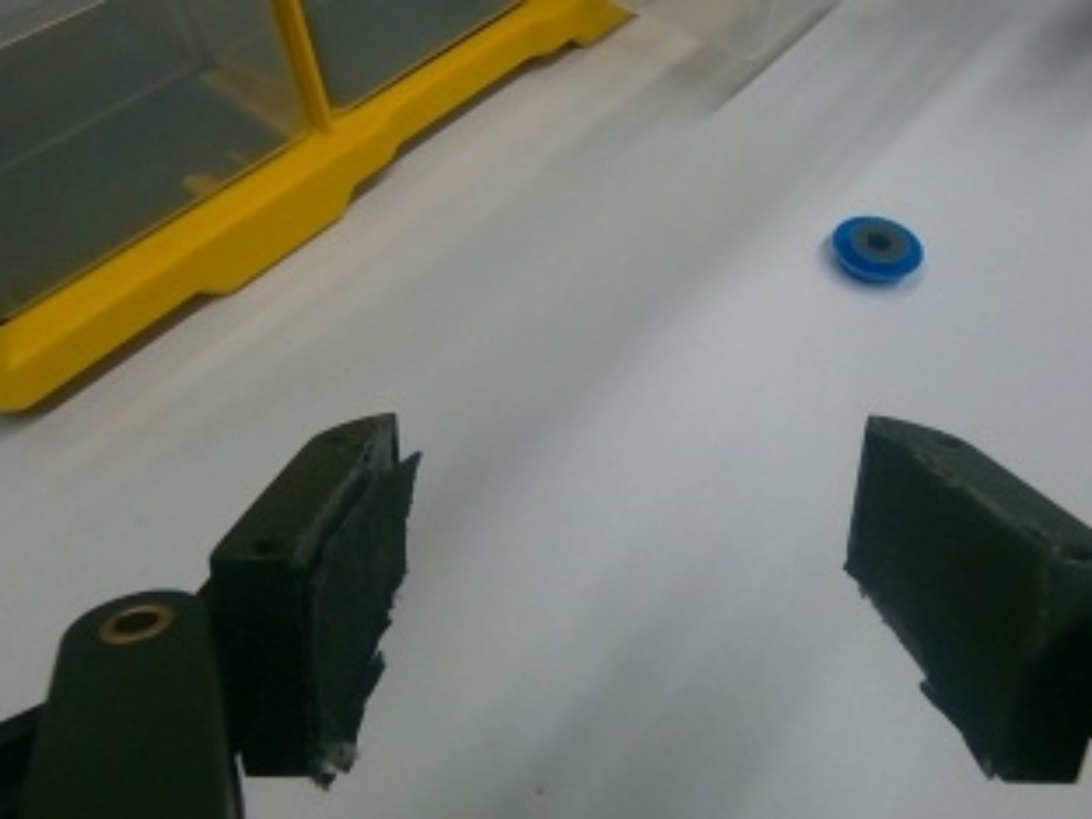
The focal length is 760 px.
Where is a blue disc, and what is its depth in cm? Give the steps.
Position in the image: (876, 246)
Edges: (834, 252), (922, 252)
Apparent span = 922 − 834 = 88 px
Actual span ≈ 2.8 cm
Depth = focal length × actual span / apparent span = 760 × 2.8 / 88 = 24.2 cm
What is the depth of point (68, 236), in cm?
21.2
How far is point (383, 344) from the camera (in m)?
0.239
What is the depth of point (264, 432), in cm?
22.1
